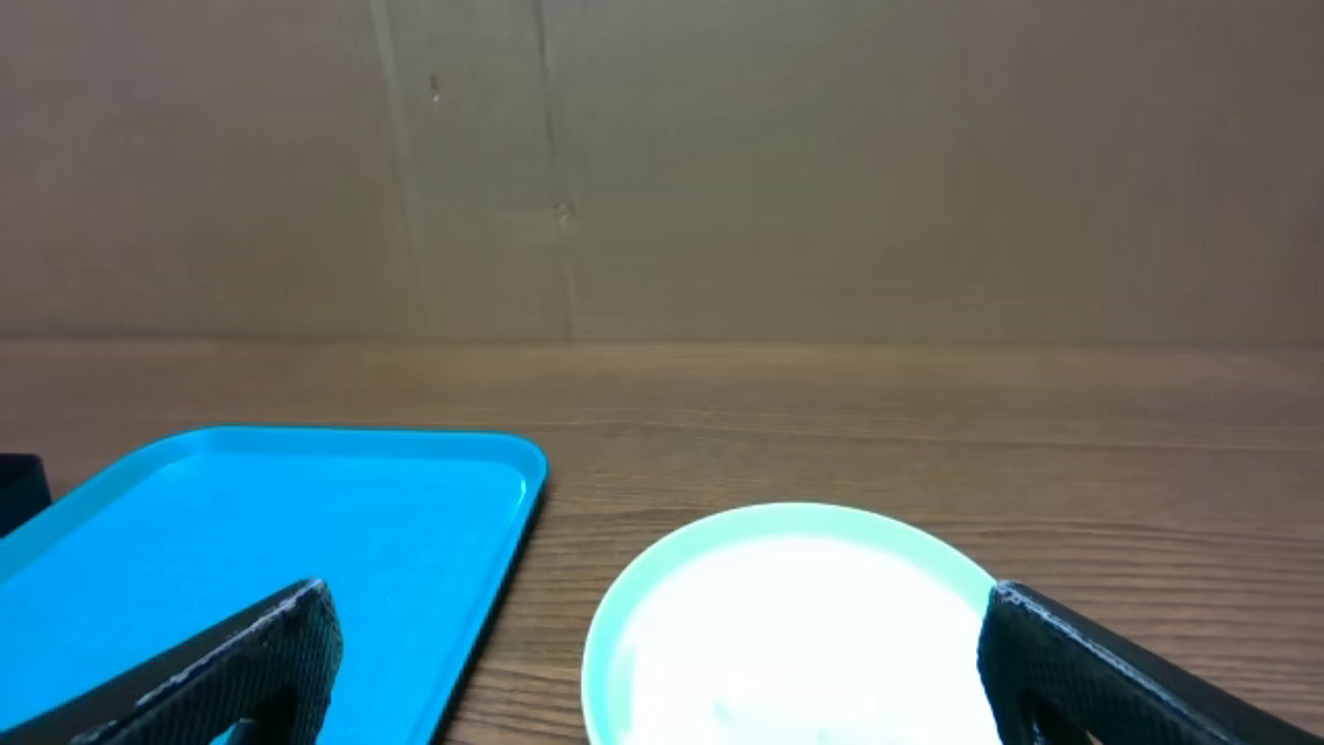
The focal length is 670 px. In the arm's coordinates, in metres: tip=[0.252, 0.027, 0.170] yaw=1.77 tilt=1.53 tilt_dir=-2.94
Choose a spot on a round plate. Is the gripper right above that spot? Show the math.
Round plate: pixel (797, 621)
Spot straight below the gripper: below the picture
Gap right in the picture ≈ 0.057 m
Gap up in the picture ≈ 0.161 m
Picture right, in the arm's axes = (cos(yaw), sin(yaw)) = (cos(1.77), sin(1.77)) = (-0.198, 0.980)
Picture up, in the arm's axes = (-sin(yaw), cos(yaw)) = (-0.980, -0.198)
Move = gap right × picture right + gap up × picture up = 0.057 × (-0.198, 0.980) + 0.161 × (-0.980, -0.198) = (-0.169, 0.024) m
Target = tip + move = (0.252, 0.027) + (-0.169, 0.024) = (0.083, 0.051) m
Distance to move = √((-0.169)² + 0.024²) = 0.171 m
Lined up (within 0.02 m)? 0.171 ≥ 0.02, so no
